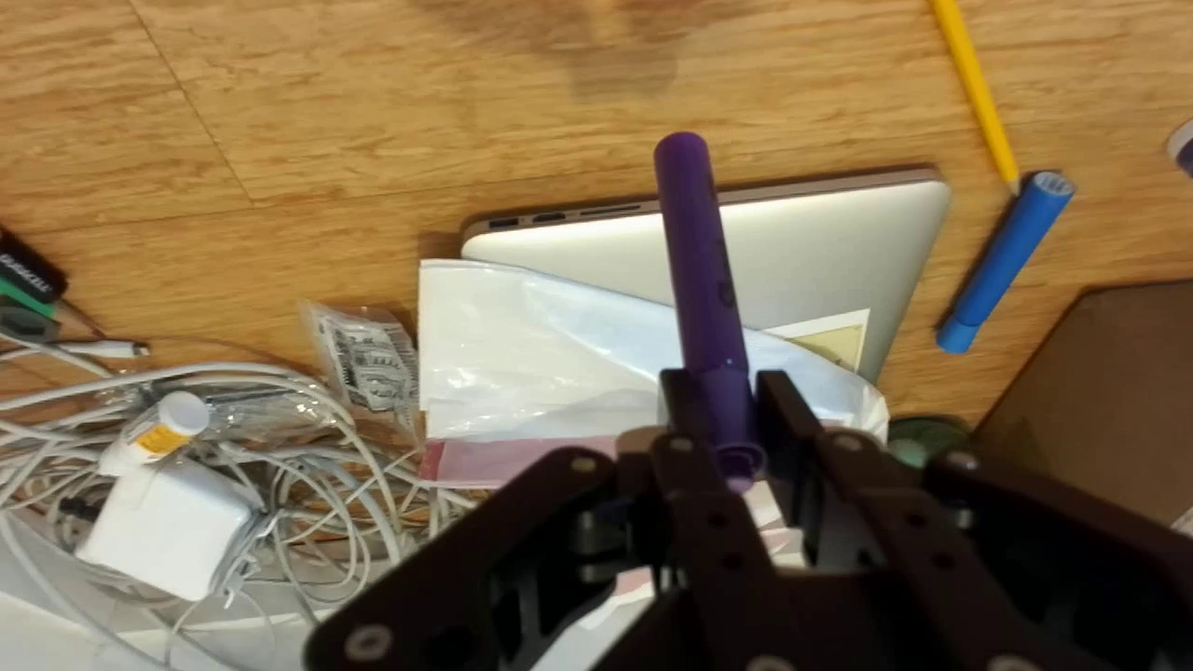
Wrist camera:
Input: If the arm swaps the places of the purple marker seen at <702, 280> and the white bottle seen at <171, 422>, which way does the purple marker seen at <702, 280> travel in the image, left or right?
Output: left
Input: If the camera's view of one object were obstructed by the other after lining them up, which would be doing the obstructing, the white bottle seen at <171, 422> or the purple marker seen at <702, 280>?
Output: the purple marker
Input: For a viewer looking at a mirror reflection of this photo, which item sits on the left-hand side, the blue marker seen at <1049, 189> or the white bottle seen at <171, 422>?
Output: the blue marker
Input: In a mirror-image copy of this picture, where would the blue marker seen at <1049, 189> be relative to the laptop: right or left?
Output: left
Input: Were the photo printed and hung upside down on a wall, which of the laptop or the white bottle seen at <171, 422> would be seen nearer the ceiling?
Output: the white bottle
Input: If the camera turned away from the laptop by mistake, from which edge of the view would the laptop leave, right or left?
Output: right
